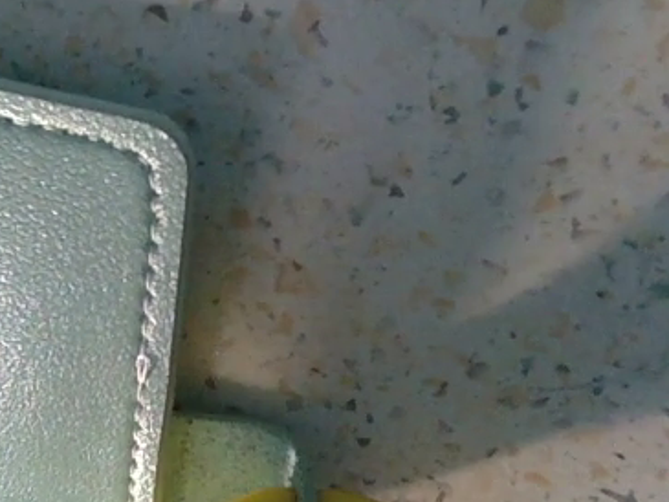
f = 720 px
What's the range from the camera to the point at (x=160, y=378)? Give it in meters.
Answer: about 0.088 m
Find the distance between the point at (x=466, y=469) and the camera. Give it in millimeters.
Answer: about 96 mm
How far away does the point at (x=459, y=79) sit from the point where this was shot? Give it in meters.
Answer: about 0.077 m
